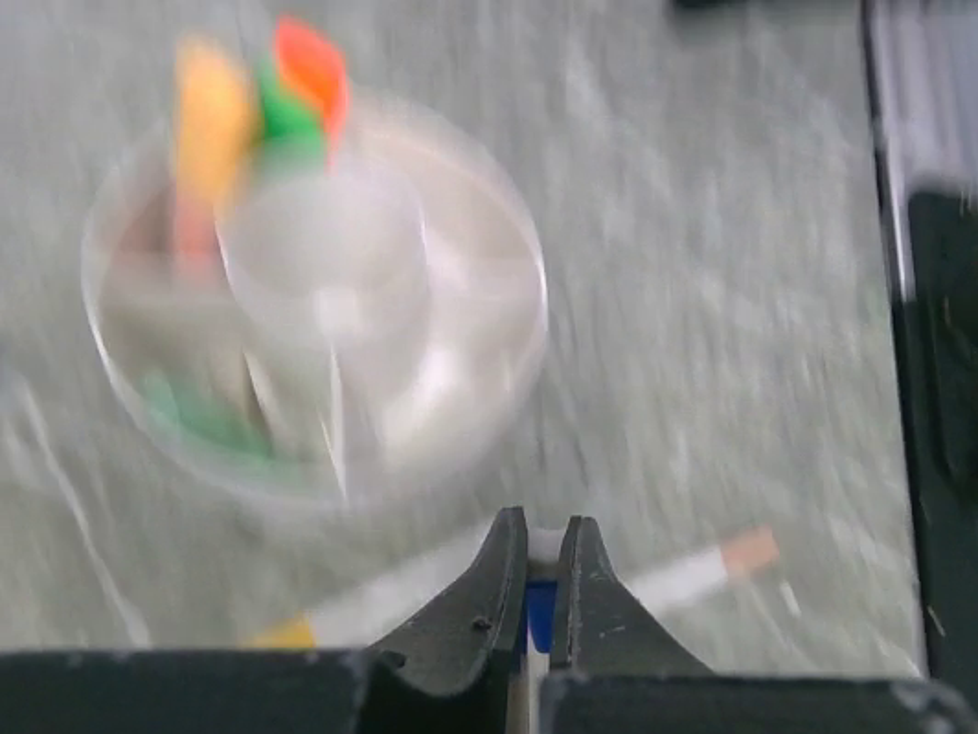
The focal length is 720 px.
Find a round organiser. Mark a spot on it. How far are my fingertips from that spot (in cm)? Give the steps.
Where the fingertips would meet: pixel (557, 532), depth: about 14.9 cm
Round organiser: pixel (364, 422), depth: about 24.7 cm
Ahead = object depth - fingertip depth = 24.7 - 14.9 = 9.8 cm
Right of the fingertips: about -7.0 cm
Down from the fingertips: about -2.6 cm
Straight-line distance = sqrt(ahead^2 + right^2 + down^2) = sqrt(9.8^2 + (-7.0)^2 + (-2.6)^2) = 12.3 cm
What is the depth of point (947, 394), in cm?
40.4
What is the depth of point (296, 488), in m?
0.228
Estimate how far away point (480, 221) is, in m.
0.288
